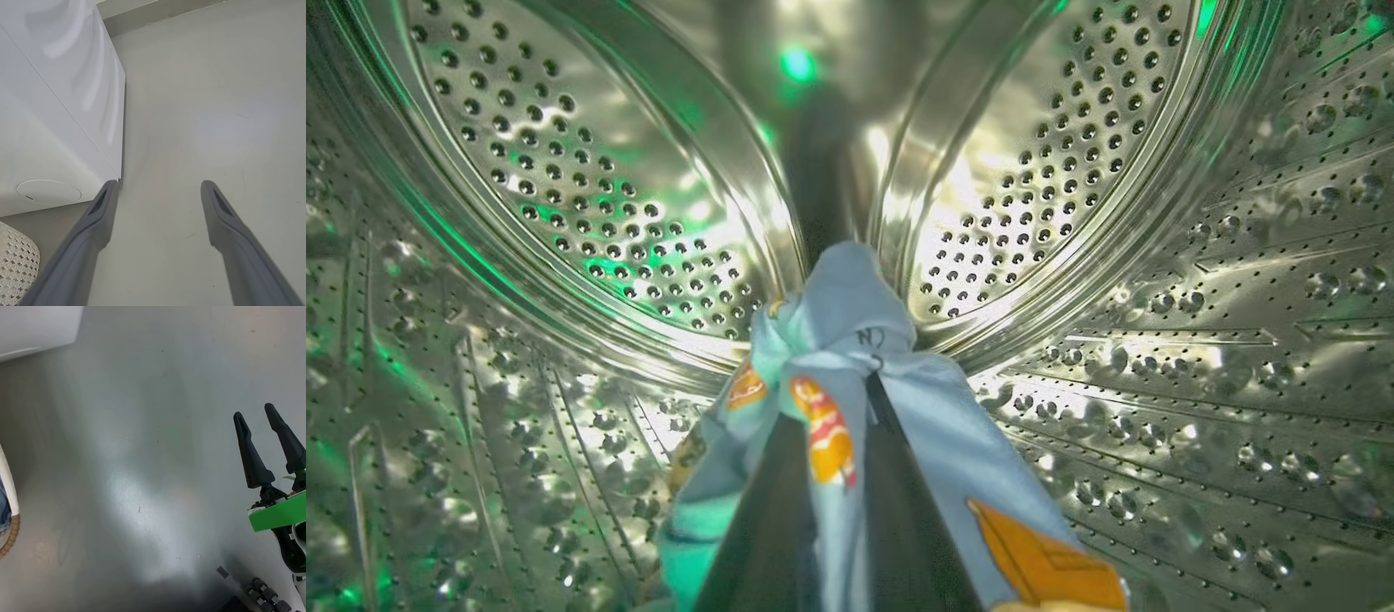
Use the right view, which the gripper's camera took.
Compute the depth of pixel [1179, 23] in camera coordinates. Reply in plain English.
The camera is 9.4 inches from pixel [1179, 23].
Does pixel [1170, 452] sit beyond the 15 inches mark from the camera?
No
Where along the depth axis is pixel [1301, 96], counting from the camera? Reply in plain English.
Looks like 8.1 inches.
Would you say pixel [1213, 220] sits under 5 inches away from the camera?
No
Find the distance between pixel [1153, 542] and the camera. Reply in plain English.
Roughly 7.8 inches from the viewpoint.
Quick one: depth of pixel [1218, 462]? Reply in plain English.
7.7 inches or so.
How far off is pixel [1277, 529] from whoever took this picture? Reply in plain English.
I'd say 6.4 inches.
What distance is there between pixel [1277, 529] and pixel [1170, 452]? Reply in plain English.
My estimate is 2.2 inches.
